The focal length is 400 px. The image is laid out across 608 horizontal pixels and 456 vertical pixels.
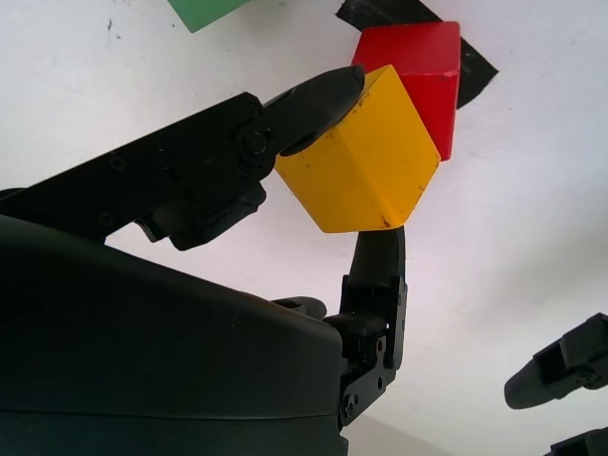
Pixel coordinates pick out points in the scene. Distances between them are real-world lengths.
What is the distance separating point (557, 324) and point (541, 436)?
36.1 centimetres

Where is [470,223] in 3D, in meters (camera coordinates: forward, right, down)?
(0.289, 0.123, -0.003)

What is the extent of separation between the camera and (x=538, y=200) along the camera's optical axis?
25.6cm

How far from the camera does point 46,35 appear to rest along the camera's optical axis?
260 millimetres

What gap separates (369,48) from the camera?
0.18 meters

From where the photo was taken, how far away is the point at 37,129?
338mm

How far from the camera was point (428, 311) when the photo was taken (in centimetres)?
40.0

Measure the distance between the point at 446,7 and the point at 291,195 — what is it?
173 mm

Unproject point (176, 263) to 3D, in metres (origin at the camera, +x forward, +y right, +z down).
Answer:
(0.467, -0.150, 0.042)

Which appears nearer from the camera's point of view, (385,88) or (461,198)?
(385,88)

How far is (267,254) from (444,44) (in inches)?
10.56

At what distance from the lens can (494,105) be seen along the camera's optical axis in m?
0.21

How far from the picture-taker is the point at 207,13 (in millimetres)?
167

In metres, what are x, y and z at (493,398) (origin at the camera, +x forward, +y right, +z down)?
(0.530, 0.259, 0.233)

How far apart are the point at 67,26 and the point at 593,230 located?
0.37 meters

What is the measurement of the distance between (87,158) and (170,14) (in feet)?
0.59

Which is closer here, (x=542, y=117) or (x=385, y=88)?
(x=385, y=88)

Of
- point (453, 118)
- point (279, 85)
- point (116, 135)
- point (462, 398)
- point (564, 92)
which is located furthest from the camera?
point (462, 398)

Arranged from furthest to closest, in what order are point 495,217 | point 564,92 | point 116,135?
point 116,135
point 495,217
point 564,92

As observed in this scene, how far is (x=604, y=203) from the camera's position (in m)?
0.24

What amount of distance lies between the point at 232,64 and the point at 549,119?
184mm

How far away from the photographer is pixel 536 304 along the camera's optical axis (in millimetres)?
343
